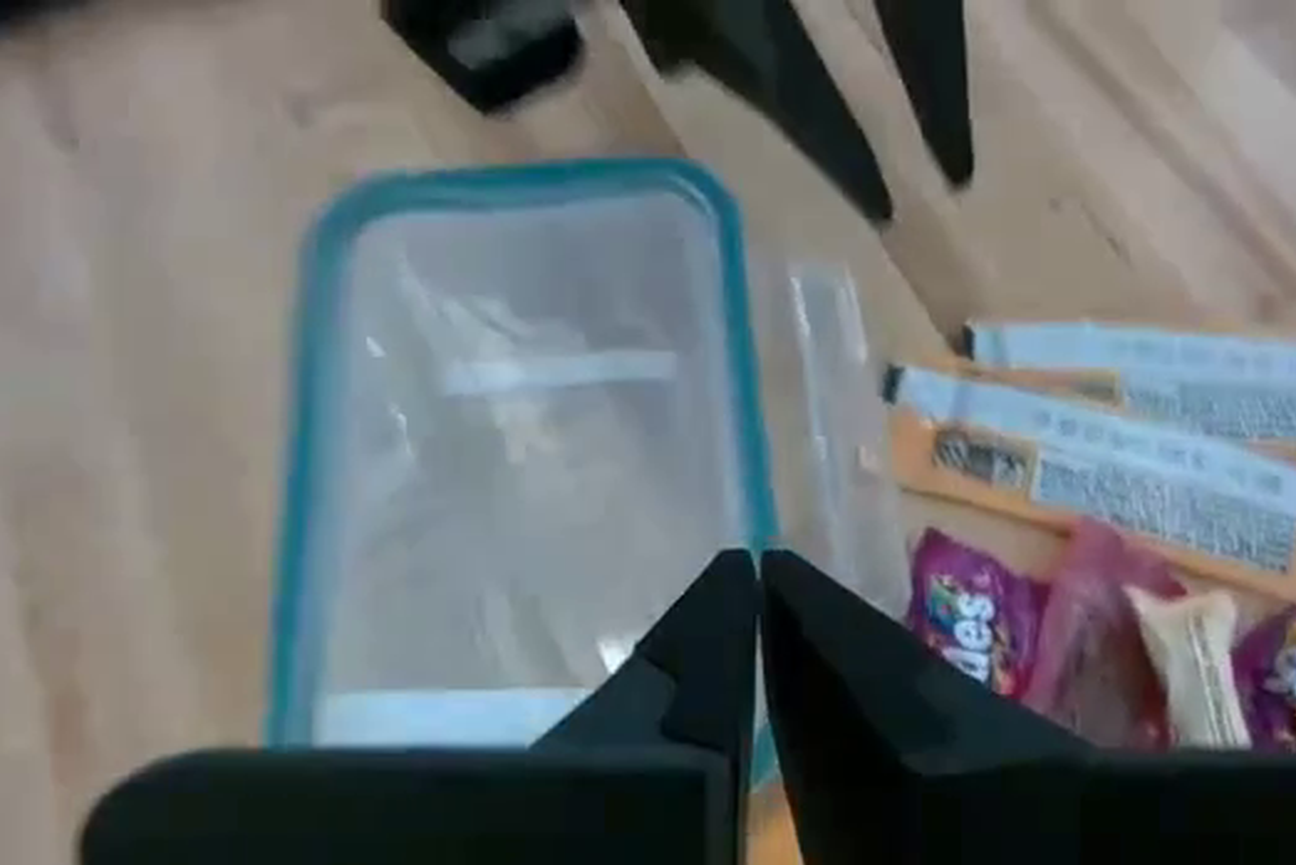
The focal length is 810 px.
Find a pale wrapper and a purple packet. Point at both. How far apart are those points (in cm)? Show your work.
Pale wrapper: pixel (1188, 628), depth ≈ 22.9 cm
Purple packet: pixel (977, 603), depth ≈ 23.7 cm
Difference across the image ≈ 5.9 cm
Depth difference = 23.7 - 22.9 = 0.8 cm
Distance = sqrt(difference across the image^2 + depth difference^2) = sqrt(5.9^2 + 0.8^2) = 6.0 cm
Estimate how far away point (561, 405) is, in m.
0.266
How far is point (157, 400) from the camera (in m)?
0.270
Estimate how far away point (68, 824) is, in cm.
22.6
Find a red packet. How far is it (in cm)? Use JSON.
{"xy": [1094, 692], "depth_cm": 23.0}
